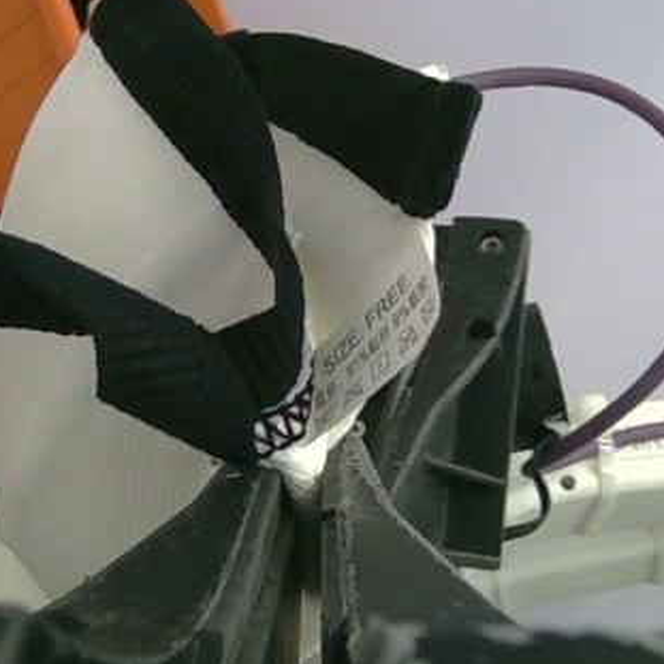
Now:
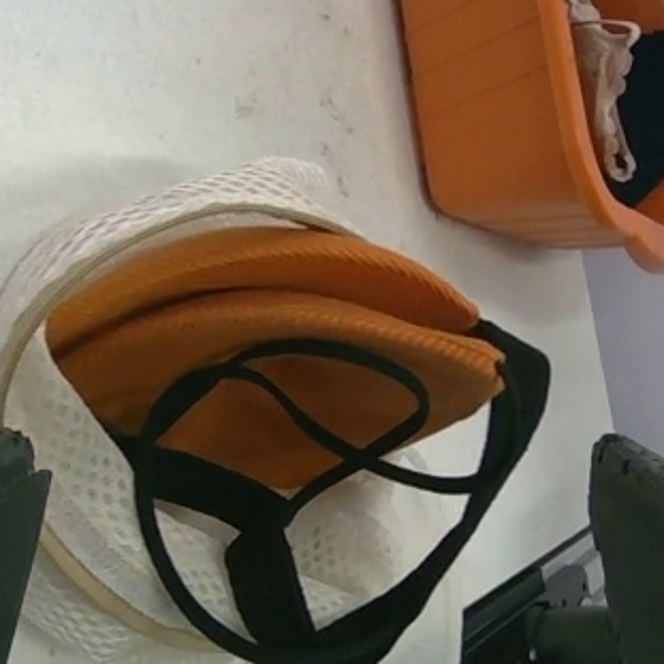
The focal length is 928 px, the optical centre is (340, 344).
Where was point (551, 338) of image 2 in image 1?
hidden
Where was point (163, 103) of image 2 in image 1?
out of view
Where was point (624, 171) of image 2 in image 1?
hidden
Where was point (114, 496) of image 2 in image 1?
out of view
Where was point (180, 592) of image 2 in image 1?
out of view
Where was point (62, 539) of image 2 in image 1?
out of view
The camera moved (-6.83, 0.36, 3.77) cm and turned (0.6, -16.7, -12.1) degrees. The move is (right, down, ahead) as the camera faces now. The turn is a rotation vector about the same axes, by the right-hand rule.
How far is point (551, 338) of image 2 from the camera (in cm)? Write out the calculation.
Same point in image 1: hidden, so can't triangulate
Depth by eye ≈ 67.0 cm
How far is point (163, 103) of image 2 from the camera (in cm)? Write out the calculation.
Same point in image 1: out of view, so can't triangulate
Depth by eye ≈ 35.8 cm
